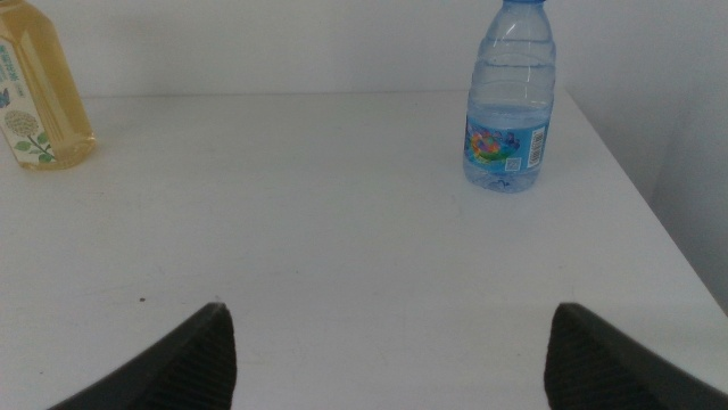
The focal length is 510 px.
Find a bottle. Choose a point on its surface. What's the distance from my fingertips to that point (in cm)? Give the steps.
Where the fingertips would meet: at (392, 341), depth ≈ 11.9 cm
Bottle: at (514, 73), depth ≈ 38.3 cm
Ahead = object depth − fingertip depth = 38.3 − 11.9 = 26.4 cm
Right of the fingertips ≈ 10.5 cm
Down from the fingertips ≈ -12.8 cm
Total distance = √(ahead² + right² + down²) = √(26.4² + 10.5² + (-12.8)²) = 31.2 cm
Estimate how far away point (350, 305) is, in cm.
33.7
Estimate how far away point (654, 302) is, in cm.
33.0
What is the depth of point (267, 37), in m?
0.586
